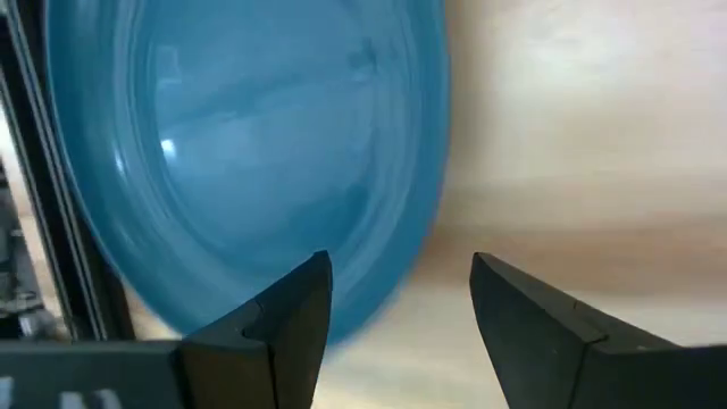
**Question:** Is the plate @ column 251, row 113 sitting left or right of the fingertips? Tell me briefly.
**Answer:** I'd say left.

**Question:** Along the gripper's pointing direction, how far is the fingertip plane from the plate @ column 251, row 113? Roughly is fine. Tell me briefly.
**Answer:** About 9 cm along the axis.

